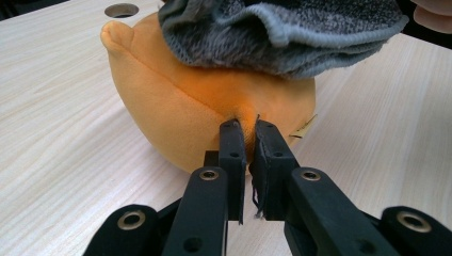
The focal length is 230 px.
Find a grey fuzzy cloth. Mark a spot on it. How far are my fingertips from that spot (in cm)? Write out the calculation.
Where the fingertips would meet: at (245, 143), depth ≈ 11.4 cm
Grey fuzzy cloth: at (302, 36), depth ≈ 11.2 cm
Forward = object depth - fingertip depth = 11.2 - 11.4 = -0.2 cm
Right of the fingertips ≈ 2.7 cm
Down from the fingertips ≈ -5.2 cm
Straight-line distance = √(forward² + right² + down²) = √((-0.2)² + 2.7² + (-5.2)²) = 5.9 cm
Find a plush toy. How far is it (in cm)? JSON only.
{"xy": [183, 94], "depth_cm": 10.5}
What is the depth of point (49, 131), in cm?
20.2
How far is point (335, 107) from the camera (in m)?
0.244
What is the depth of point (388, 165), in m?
0.202
